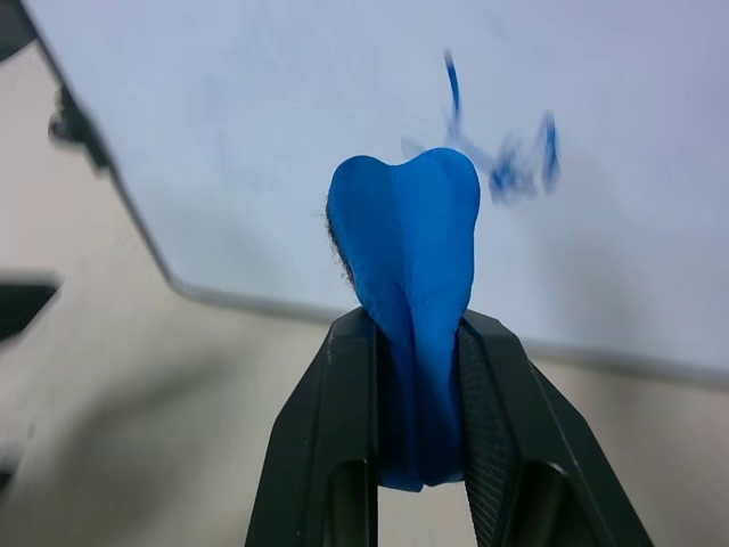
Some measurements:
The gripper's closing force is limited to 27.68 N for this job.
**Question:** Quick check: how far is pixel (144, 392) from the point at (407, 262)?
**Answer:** Straight line: 195 millimetres.

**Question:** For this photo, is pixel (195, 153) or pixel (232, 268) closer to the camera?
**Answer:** Pixel (195, 153), it seems.

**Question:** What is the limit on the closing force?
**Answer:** 27.68 N

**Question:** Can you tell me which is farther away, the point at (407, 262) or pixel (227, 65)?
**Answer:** Pixel (227, 65) is the farther one.

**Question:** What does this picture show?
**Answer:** A dark two-fingered gripper holds a soft-looking blue item in front of a whiteboard with some blue marks on it.

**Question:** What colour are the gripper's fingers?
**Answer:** Black or dark grey

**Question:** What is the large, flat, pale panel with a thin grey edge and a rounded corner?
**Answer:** A whiteboard

